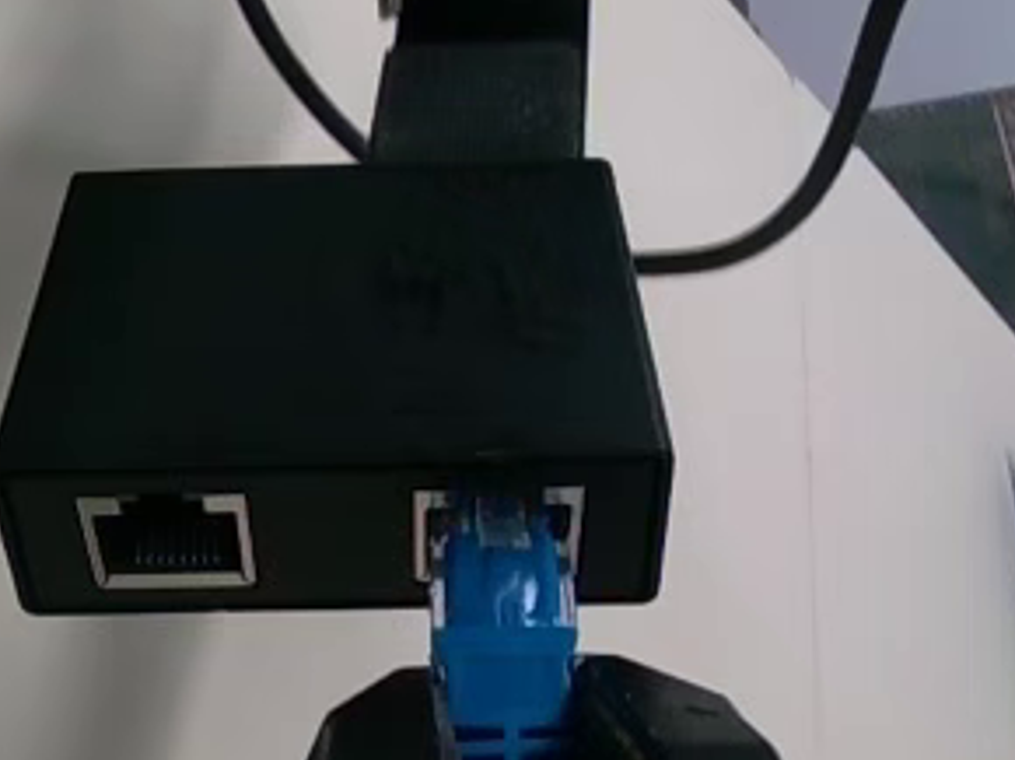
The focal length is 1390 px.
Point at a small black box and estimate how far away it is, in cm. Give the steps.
Position in the image: (278, 355)
Endpoints: (13, 393), (657, 381)
Span in pixels = sqrt((657 - 13)^2 + (393 - 381)^2) = 644 px
Physical span ≈ 5.9 cm
Distance from the camera = focal length * physical span / span in pixels = 1390 * 5.9 / 644 = 12.7 cm
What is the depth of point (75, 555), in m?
0.125
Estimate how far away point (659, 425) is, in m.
0.124
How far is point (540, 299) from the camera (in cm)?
13.4
